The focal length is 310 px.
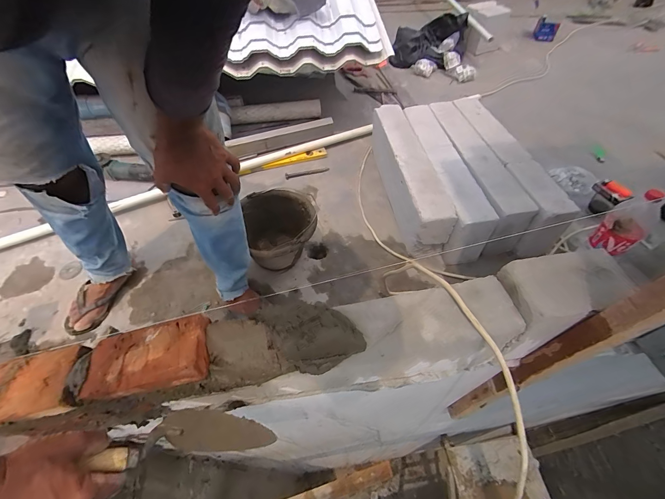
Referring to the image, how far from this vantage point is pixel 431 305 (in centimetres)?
49.3

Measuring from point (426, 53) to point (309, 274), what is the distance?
1522 millimetres

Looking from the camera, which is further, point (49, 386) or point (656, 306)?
point (49, 386)

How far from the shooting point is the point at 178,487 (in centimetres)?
87.9

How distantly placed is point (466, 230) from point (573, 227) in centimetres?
43.1

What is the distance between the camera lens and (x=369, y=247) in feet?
3.30

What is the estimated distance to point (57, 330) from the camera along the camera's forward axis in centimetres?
83.9

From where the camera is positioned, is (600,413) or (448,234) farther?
(600,413)

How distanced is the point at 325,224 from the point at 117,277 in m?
0.64

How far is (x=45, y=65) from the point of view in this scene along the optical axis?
42.2 centimetres

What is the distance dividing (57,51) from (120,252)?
0.56 metres

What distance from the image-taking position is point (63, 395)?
0.46 meters

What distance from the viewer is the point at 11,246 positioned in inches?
40.07

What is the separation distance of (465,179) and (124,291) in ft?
3.44

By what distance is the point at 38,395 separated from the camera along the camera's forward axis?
46.0 cm

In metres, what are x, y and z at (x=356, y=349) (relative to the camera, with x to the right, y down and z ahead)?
(0.036, 0.151, 0.460)

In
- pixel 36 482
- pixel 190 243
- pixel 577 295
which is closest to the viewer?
pixel 36 482

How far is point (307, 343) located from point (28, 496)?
306 millimetres

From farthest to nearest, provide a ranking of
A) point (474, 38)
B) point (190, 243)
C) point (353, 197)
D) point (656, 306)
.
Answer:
point (474, 38), point (353, 197), point (190, 243), point (656, 306)

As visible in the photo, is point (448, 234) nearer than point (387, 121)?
Yes

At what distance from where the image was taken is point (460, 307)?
0.47 m

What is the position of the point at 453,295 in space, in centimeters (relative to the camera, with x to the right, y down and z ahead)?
(19.2, 7.4, 48.6)

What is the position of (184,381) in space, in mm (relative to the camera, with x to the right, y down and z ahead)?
(-210, 186, 433)
